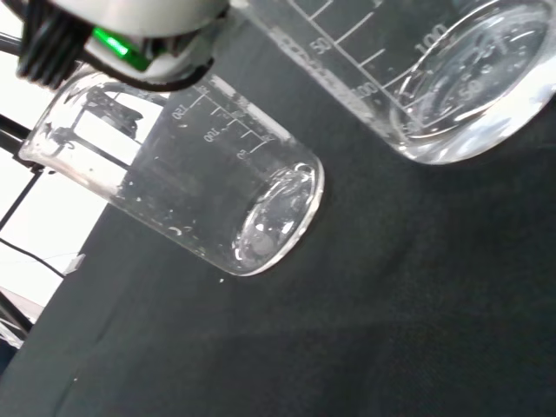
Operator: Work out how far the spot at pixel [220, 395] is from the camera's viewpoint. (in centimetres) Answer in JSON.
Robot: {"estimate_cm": 18.2}
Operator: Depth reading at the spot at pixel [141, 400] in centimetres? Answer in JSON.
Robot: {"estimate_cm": 22.9}
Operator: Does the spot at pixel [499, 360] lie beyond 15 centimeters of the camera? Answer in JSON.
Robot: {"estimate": false}
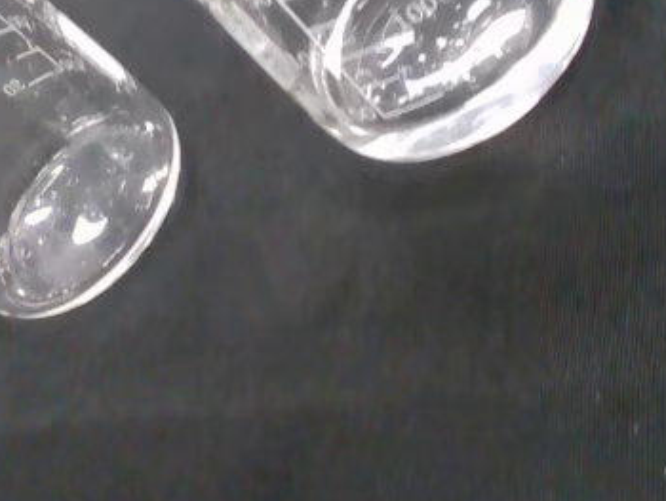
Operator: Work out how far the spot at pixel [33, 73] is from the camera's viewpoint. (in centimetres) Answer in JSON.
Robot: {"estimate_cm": 23.8}
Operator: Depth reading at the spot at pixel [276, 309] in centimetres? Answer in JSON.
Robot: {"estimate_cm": 22.4}
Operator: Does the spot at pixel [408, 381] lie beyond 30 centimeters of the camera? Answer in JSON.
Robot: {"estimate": false}
